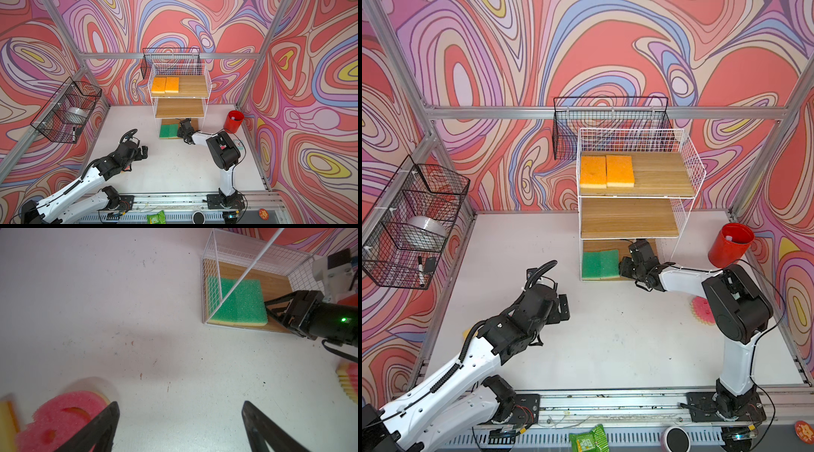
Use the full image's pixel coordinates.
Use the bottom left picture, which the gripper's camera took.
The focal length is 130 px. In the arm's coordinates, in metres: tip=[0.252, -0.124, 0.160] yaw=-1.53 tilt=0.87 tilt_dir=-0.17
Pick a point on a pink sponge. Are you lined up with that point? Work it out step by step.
Pink sponge: pixel (58, 418)
Going straight down, the gripper lands at: (160, 398)
Offset right in the picture ≈ -0.137 m
Offset up in the picture ≈ -0.018 m
Picture right, in the arm's axes = (cos(yaw), sin(yaw)) = (cos(-1.53), sin(-1.53)) = (0.041, -0.999)
Picture up, in the arm's axes = (-sin(yaw), cos(yaw)) = (0.999, 0.041)
Move = offset right × picture right + offset up × picture up = -0.137 × (0.041, -0.999) + (-0.018) × (0.999, 0.041) = (-0.024, 0.136) m
Goal = tip + move = (0.252, -0.124) + (-0.024, 0.136) = (0.228, 0.012) m
Distance to move = √((-0.024)² + 0.136²) = 0.138 m
Lined up (within 0.02 m)? 0.138 ≥ 0.02, so no
